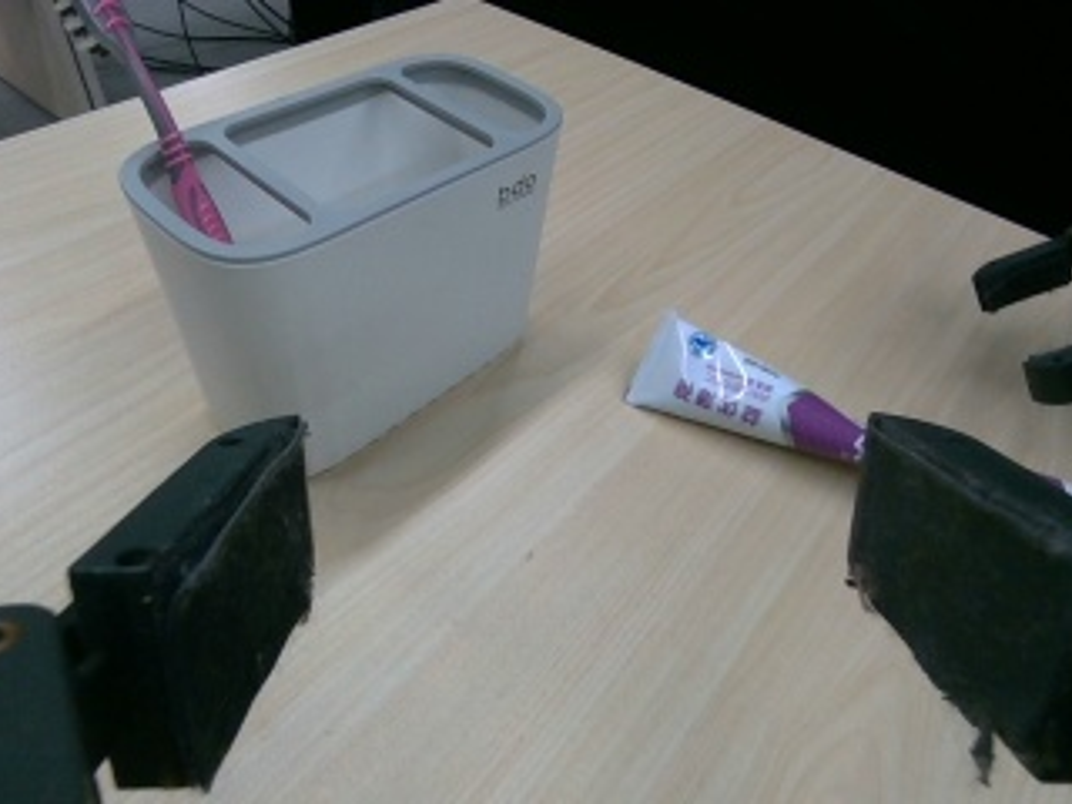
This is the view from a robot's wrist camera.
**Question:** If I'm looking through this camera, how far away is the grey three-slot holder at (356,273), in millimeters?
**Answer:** roughly 232mm

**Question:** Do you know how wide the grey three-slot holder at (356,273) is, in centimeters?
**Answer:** roughly 14.6cm

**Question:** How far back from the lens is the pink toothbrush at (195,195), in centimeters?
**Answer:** roughly 23.6cm

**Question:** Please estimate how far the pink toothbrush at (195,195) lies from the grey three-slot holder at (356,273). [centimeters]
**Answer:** roughly 6.0cm

